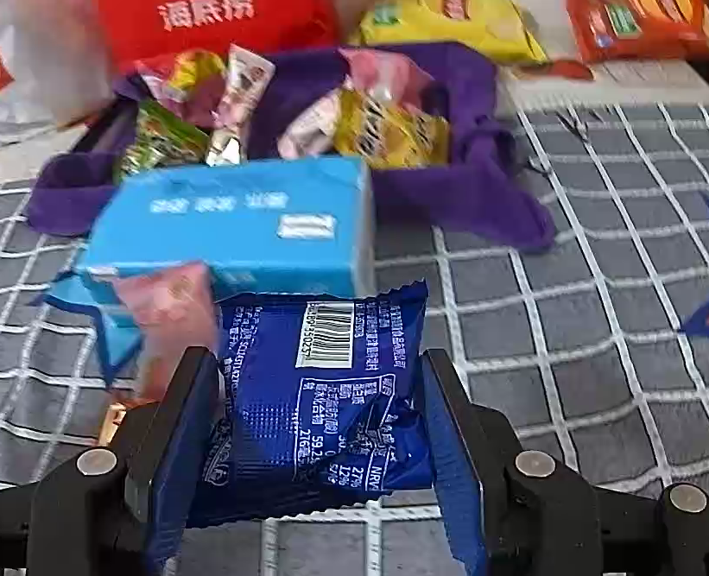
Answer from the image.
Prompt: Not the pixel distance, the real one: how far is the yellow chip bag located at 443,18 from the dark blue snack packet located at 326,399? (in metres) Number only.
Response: 0.464

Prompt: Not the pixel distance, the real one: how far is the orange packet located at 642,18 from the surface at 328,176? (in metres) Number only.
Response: 0.416

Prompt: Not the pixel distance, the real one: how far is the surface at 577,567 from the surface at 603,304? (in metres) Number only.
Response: 0.236

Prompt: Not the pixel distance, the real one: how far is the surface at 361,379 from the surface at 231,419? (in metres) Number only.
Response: 0.027

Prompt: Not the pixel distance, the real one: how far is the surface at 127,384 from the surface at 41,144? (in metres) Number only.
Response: 0.363

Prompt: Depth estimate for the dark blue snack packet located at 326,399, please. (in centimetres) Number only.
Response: 10.5

